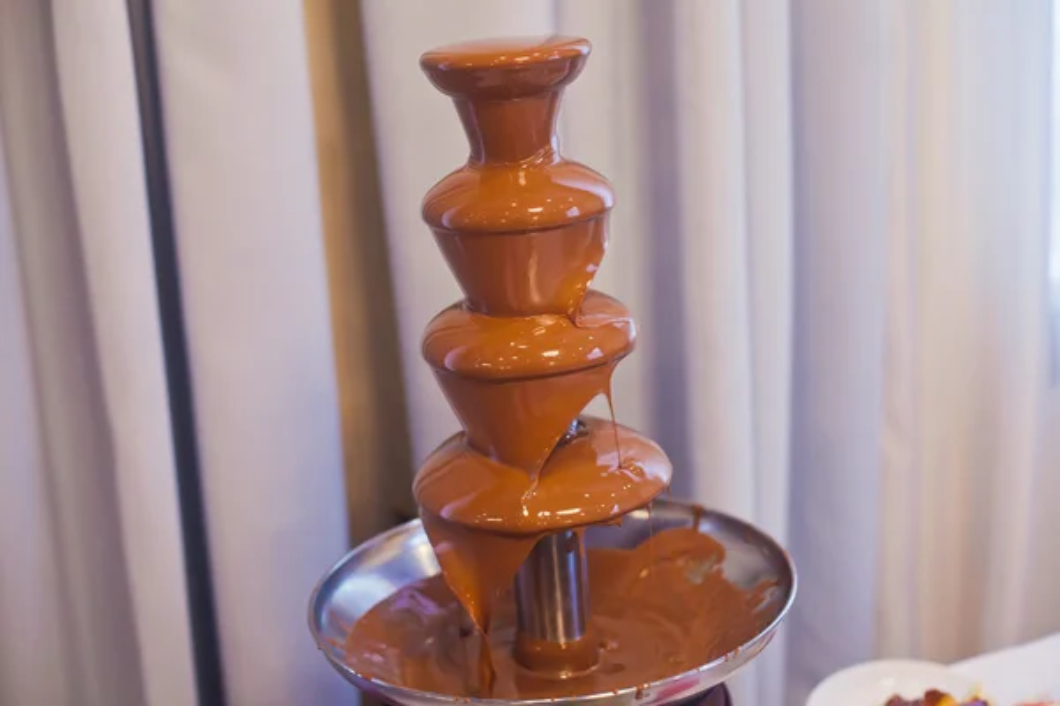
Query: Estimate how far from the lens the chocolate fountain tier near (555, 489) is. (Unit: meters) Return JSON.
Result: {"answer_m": 1.26}
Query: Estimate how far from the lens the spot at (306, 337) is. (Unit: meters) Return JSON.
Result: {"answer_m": 1.49}
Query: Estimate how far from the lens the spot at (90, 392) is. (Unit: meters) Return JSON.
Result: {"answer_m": 1.50}
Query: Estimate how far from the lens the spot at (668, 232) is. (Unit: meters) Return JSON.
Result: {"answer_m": 1.67}
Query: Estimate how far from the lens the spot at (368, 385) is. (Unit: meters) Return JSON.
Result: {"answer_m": 1.67}
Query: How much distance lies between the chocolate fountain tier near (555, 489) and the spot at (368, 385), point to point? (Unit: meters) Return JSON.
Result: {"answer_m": 0.45}
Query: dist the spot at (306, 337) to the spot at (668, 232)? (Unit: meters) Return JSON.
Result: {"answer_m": 0.37}
